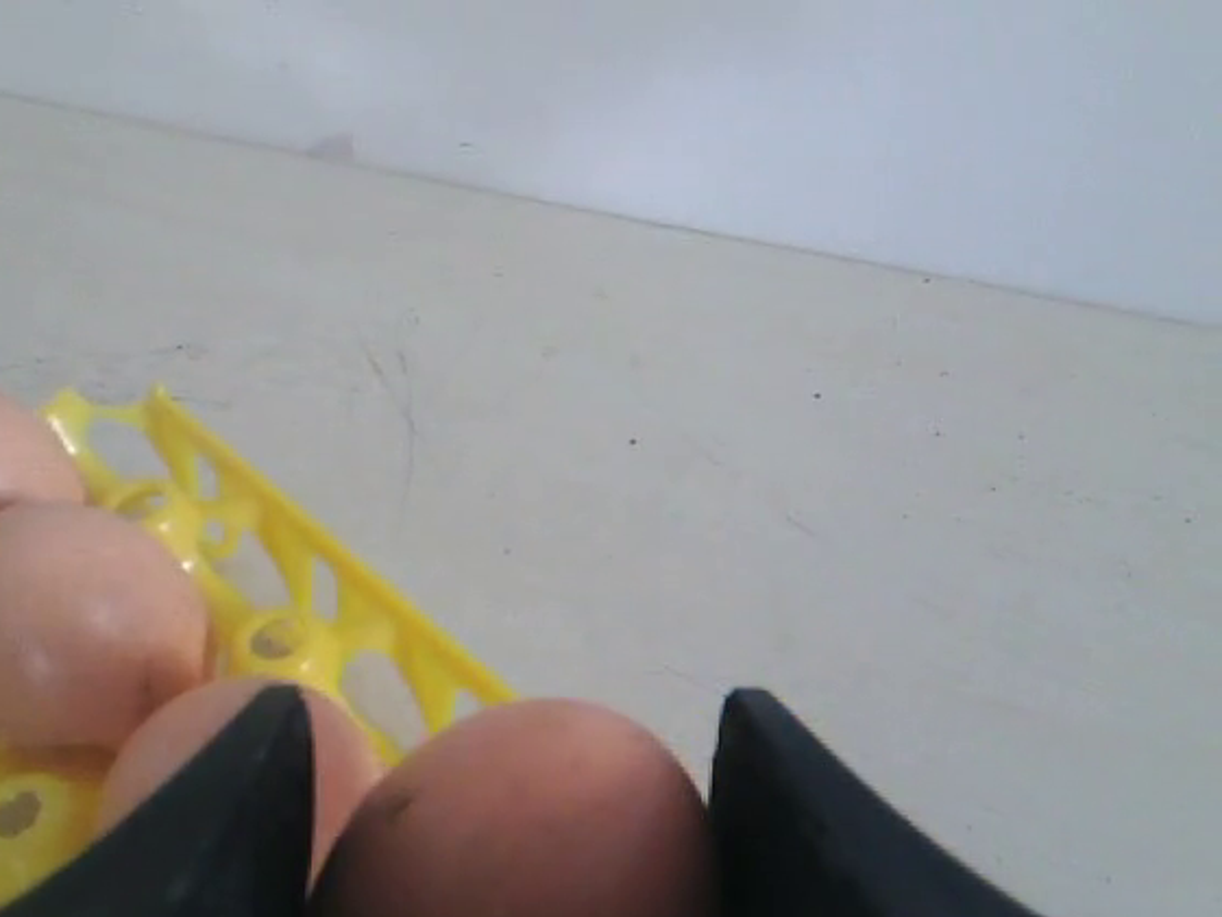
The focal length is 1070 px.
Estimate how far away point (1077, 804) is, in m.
0.213
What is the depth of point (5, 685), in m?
0.174
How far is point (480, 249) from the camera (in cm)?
36.5
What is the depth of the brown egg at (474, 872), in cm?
10.2
